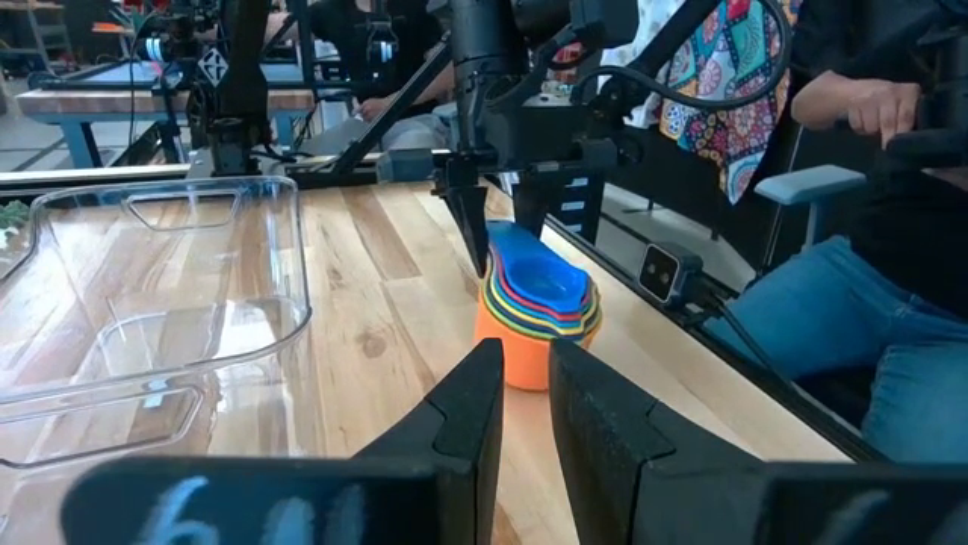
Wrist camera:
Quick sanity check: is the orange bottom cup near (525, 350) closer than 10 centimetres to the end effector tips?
Nope.
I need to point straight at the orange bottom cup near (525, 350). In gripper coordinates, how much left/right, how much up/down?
Right: 1.4 centimetres and down: 10.1 centimetres.
